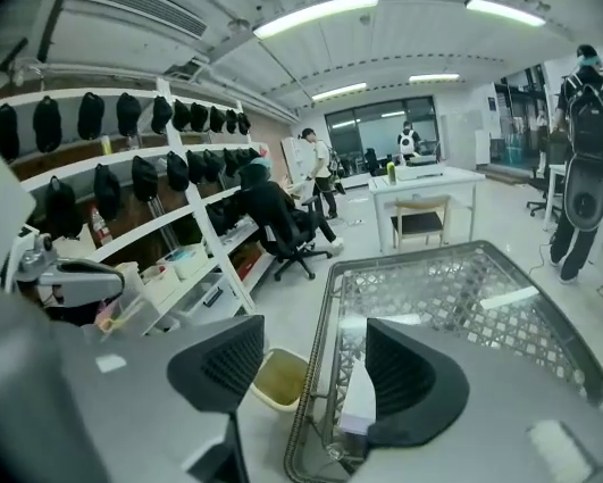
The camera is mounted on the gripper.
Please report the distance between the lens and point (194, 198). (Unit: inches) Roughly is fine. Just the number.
43
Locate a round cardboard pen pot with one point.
round cardboard pen pot not visible
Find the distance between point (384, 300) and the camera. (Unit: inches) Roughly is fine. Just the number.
17
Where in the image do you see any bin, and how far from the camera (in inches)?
(279, 380), 27 in
